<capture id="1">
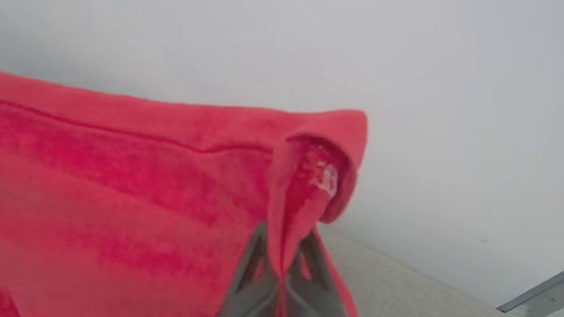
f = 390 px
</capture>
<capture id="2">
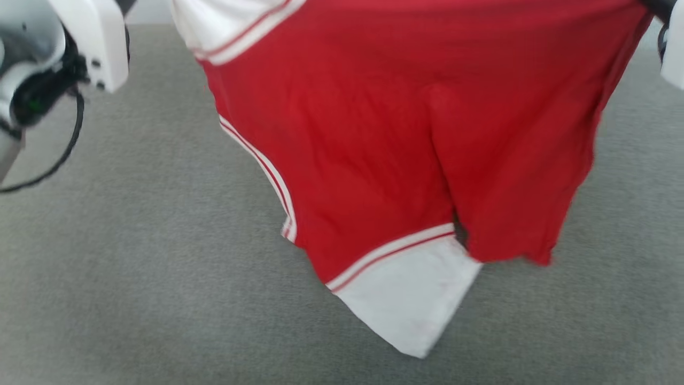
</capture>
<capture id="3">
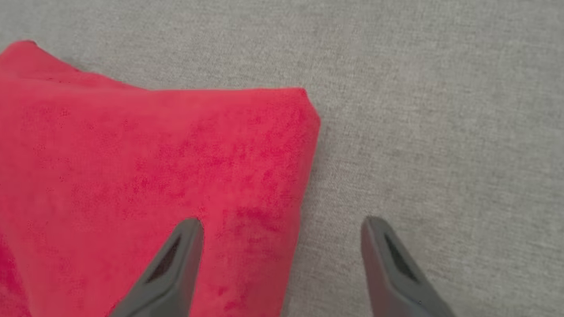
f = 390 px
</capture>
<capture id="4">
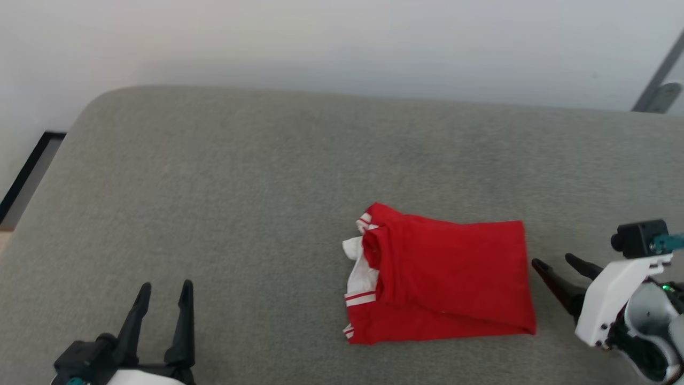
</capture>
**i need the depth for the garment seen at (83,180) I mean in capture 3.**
I'd estimate 0.157 metres.

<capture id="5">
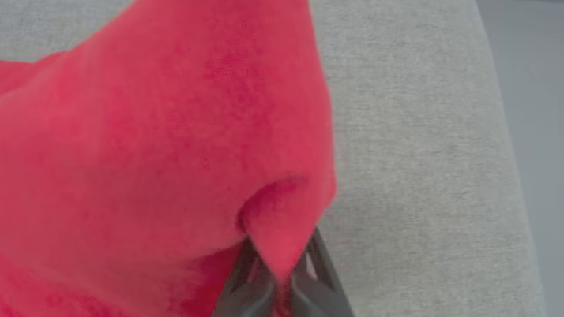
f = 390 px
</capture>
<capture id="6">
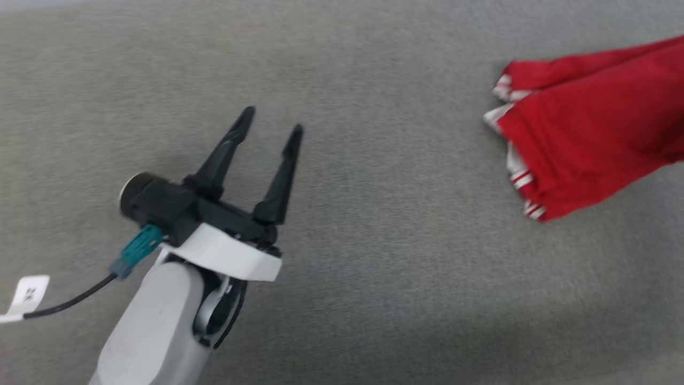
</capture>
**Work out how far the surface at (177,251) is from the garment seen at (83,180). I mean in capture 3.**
About 0.088 metres, straight-line.

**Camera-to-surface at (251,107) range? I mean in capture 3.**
0.152 metres or so.

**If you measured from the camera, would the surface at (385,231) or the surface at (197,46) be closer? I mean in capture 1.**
The surface at (197,46), it seems.

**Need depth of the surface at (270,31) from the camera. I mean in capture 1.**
0.429 metres or so.

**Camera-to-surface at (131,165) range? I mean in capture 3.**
Depth: 0.154 metres.

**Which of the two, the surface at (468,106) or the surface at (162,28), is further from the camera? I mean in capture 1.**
That's the surface at (162,28).

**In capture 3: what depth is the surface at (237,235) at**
About 0.139 metres from the camera.

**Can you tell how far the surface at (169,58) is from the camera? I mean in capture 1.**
Maybe 0.515 metres.

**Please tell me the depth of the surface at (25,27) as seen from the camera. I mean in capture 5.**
About 0.234 metres from the camera.

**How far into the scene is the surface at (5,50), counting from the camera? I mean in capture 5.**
About 0.229 metres.

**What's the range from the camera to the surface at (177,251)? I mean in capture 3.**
I'd estimate 0.092 metres.

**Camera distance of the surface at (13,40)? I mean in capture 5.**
0.231 metres, roughly.

